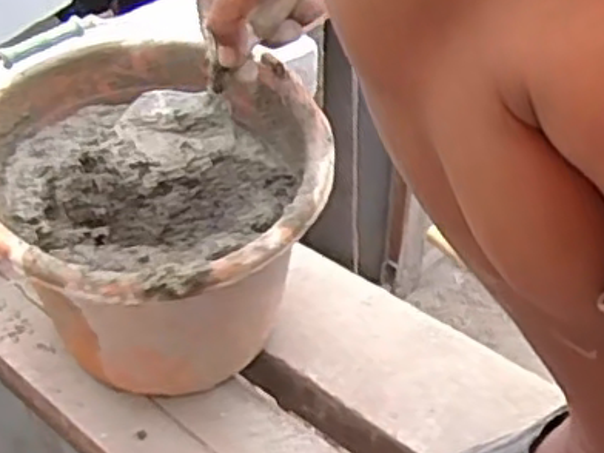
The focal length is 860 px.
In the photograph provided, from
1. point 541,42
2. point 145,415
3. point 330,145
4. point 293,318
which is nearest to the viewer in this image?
point 541,42

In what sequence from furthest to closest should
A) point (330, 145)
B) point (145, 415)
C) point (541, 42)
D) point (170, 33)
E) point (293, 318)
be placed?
1. point (170, 33)
2. point (293, 318)
3. point (145, 415)
4. point (330, 145)
5. point (541, 42)

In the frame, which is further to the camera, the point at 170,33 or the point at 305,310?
the point at 170,33

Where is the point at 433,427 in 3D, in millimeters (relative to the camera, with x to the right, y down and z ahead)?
(99, 152, 659)

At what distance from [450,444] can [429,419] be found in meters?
0.024

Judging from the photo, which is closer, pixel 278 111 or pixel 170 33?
pixel 278 111

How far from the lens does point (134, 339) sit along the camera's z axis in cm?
60.7

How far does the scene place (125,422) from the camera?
0.669 m

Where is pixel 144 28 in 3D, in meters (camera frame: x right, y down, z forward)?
(-0.184, -0.231, 0.997)

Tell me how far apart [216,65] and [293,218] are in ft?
0.424

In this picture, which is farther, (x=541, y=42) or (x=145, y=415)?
(x=145, y=415)

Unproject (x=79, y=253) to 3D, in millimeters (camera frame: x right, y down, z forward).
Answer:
(-153, 19, 582)

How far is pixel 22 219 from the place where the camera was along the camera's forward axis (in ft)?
2.038

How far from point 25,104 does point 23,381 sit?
23.2 centimetres

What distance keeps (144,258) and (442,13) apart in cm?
33.5

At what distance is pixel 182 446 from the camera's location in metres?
0.654

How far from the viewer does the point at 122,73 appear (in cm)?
71.9

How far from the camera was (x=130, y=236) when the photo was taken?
2.313 ft

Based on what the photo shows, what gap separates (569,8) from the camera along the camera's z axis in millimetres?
271

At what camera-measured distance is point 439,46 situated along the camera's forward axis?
0.988 feet

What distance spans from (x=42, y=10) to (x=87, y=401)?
2.035ft

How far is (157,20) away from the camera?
3.271ft

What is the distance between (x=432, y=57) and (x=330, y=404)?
0.433 meters
